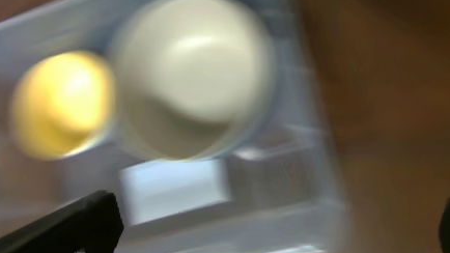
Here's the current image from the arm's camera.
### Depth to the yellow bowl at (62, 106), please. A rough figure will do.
approximately 42 cm

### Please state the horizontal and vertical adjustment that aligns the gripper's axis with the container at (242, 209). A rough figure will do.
left by 4 cm, then down by 21 cm

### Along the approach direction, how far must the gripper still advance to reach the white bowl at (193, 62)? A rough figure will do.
approximately 30 cm

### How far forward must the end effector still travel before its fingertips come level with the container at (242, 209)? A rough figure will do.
approximately 23 cm

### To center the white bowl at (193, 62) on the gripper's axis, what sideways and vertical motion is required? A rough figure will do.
left by 10 cm, then down by 5 cm

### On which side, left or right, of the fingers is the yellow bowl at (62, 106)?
left

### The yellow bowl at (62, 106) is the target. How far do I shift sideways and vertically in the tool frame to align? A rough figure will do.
left by 27 cm, then down by 11 cm

